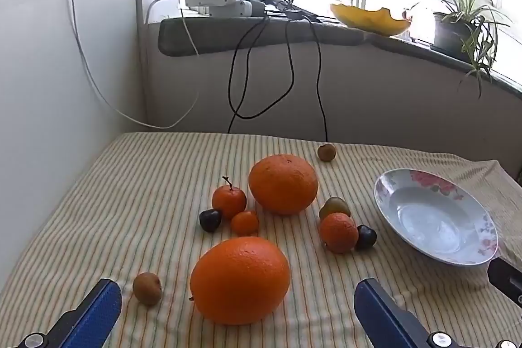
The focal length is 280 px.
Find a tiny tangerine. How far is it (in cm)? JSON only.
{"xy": [229, 199], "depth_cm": 28.4}
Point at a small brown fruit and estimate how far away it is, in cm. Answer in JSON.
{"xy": [327, 152], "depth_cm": 38.5}
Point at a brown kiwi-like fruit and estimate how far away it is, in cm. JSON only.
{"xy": [146, 284], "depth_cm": 20.4}
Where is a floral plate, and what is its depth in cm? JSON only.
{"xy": [438, 217], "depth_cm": 28.7}
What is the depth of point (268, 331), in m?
0.19
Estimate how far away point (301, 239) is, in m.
0.27
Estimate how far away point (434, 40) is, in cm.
51.7
